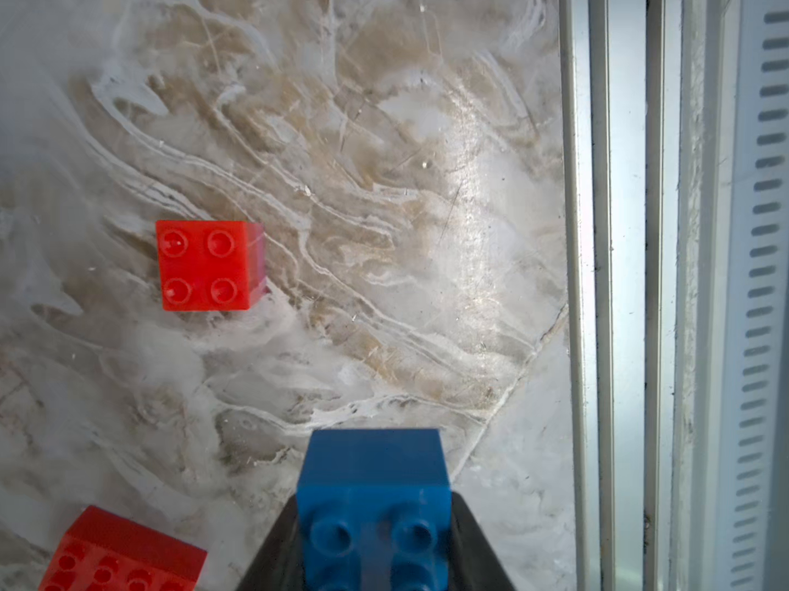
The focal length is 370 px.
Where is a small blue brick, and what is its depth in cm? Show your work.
Position in the image: (374, 480)
Opposite edges: (299, 521), (449, 521)
Span in pixels = 449 - 299 = 150 px
Actual span ≈ 3.1 cm
Depth = focal length · actual span / span in pixels = 370 · 3.1 / 150 = 7.6 cm
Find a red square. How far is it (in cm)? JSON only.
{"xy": [210, 254], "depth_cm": 13.7}
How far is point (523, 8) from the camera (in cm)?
17.2
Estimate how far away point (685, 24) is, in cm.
18.0
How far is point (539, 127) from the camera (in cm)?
18.2
